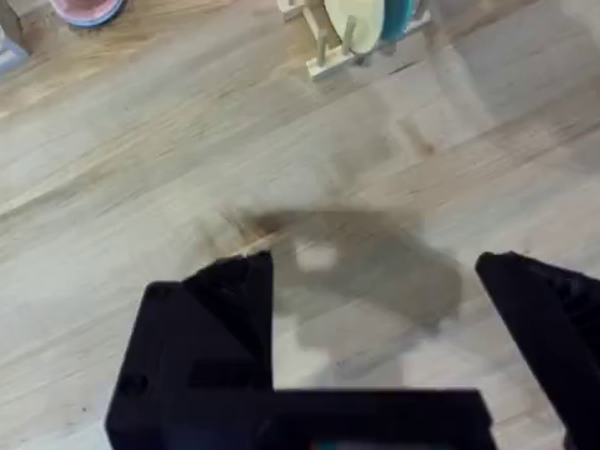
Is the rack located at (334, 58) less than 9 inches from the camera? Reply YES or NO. NO
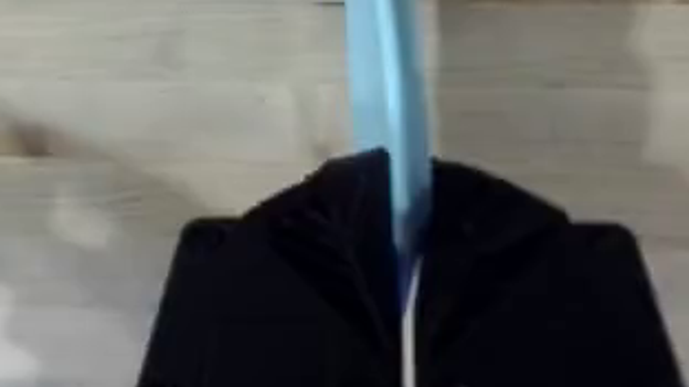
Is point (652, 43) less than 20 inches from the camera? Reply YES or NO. YES
